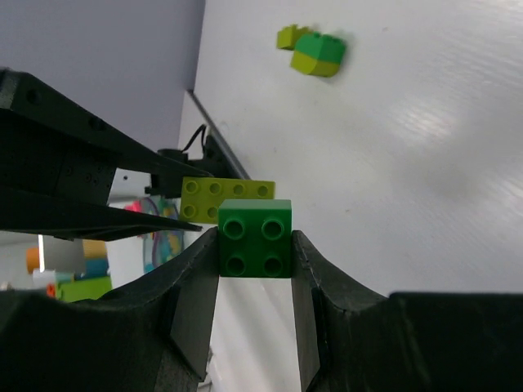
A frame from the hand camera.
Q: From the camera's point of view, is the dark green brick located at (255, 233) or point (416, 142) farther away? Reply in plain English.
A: Of point (416, 142) and the dark green brick located at (255, 233), the more distant from the viewpoint is point (416, 142).
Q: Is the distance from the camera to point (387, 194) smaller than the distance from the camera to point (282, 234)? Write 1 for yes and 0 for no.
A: 0
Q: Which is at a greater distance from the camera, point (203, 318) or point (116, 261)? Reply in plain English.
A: Checking point (203, 318) against point (116, 261), the farther from the camera turns out to be point (116, 261).
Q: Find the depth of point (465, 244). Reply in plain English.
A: The distance from the camera to point (465, 244) comes out to 0.240 meters.
